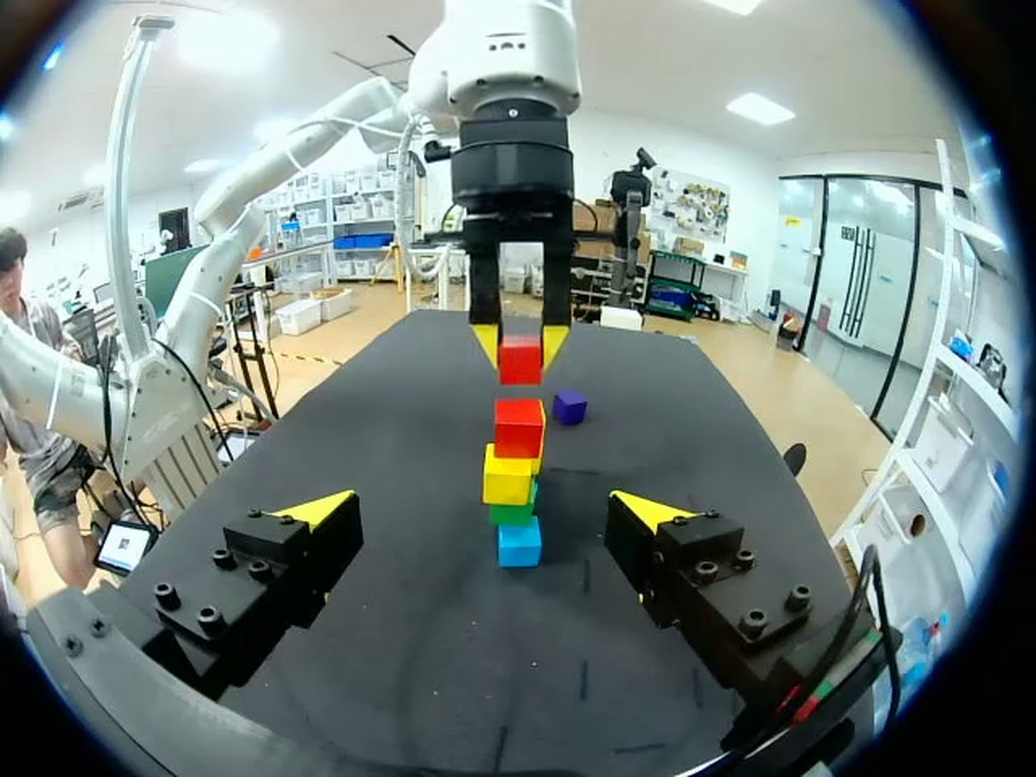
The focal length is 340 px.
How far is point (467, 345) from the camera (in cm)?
61.8
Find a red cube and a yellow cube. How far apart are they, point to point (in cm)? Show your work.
Red cube: at (520, 416), depth ~ 21.6 cm
Yellow cube: at (505, 476), depth ~ 21.1 cm
Gap across the image ~ 3.9 cm
Depth gap = 21.6 - 21.1 = 0.5 cm
Total distance = sqrt(gap across the image**2 + depth gap**2) = sqrt(3.9**2 + 0.5**2) = 3.9 cm
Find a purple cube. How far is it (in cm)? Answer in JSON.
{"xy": [570, 403], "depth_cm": 40.1}
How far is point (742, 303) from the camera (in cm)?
408.4
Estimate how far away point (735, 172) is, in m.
3.381
